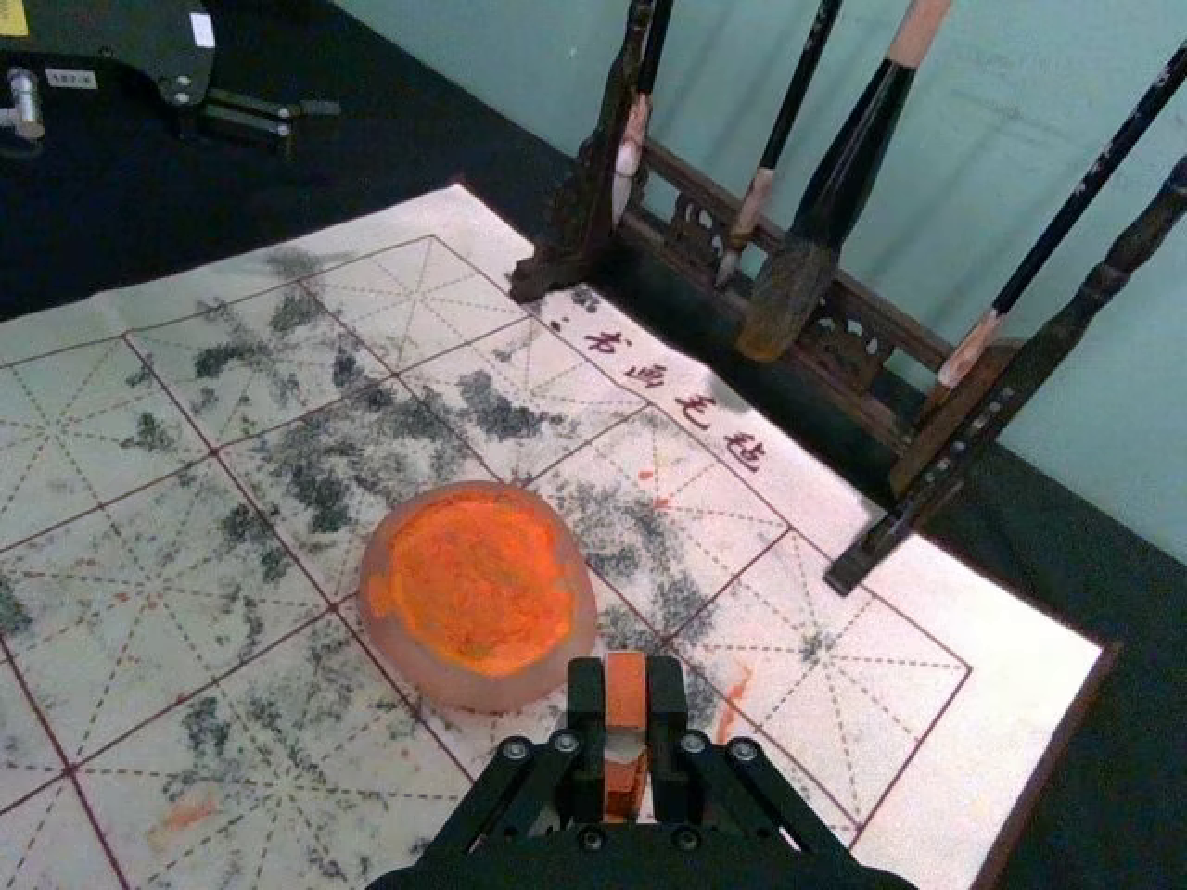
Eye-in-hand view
Measure the width of the orange dish from the image.
Options: 17.3 centimetres | 8.8 centimetres | 2.3 centimetres | 4.5 centimetres

8.8 centimetres

I'd like the distance from the camera to the orange dish.
Options: 29.6 centimetres | 99.0 centimetres | 54.1 centimetres

29.6 centimetres

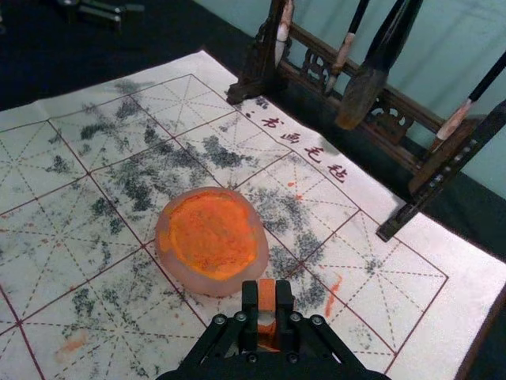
I'd like the distance from the camera to the orange dish.
Options: 43.6 centimetres | 26.3 centimetres

26.3 centimetres

